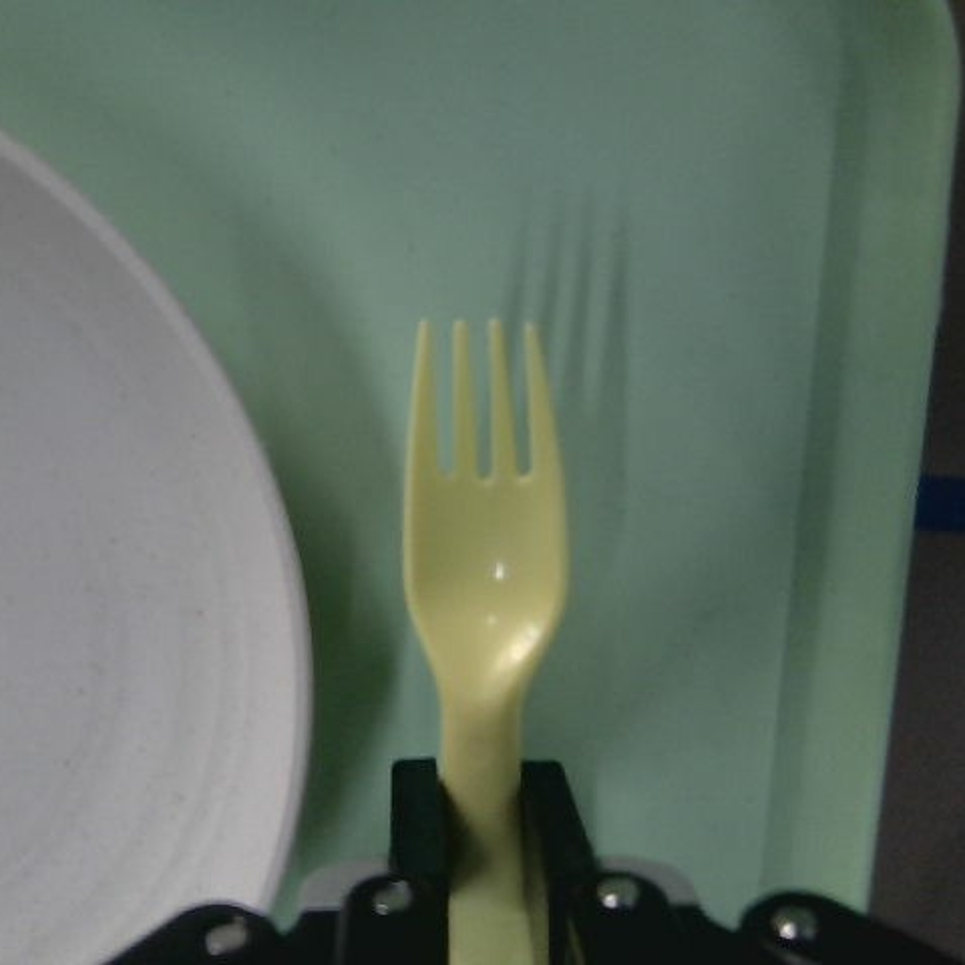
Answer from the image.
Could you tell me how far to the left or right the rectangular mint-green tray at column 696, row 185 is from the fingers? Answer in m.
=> Right 0.038 metres.
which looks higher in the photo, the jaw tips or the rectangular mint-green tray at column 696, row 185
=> The rectangular mint-green tray at column 696, row 185.
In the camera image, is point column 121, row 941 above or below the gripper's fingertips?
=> Below.
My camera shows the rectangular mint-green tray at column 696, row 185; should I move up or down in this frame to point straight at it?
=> Up.
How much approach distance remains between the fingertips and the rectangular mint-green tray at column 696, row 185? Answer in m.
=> 0.015 metres.
